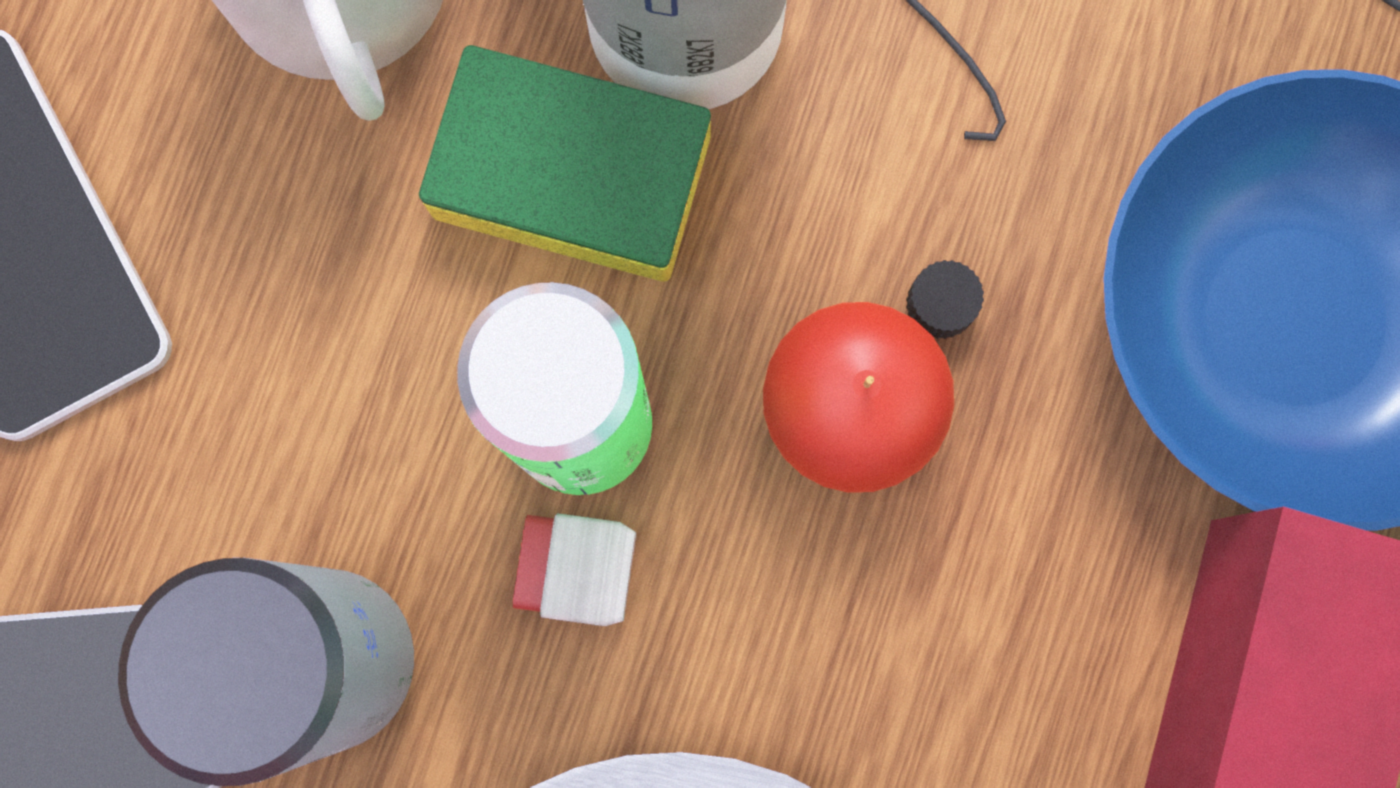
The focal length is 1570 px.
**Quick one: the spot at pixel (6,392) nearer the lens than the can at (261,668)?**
no

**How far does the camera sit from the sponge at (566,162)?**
approx. 0.571 m

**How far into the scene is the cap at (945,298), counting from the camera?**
approx. 0.577 m

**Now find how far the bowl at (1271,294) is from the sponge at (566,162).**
approx. 0.268 m

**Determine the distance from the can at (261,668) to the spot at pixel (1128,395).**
approx. 0.327 m

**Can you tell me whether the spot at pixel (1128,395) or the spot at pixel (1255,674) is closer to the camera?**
the spot at pixel (1255,674)

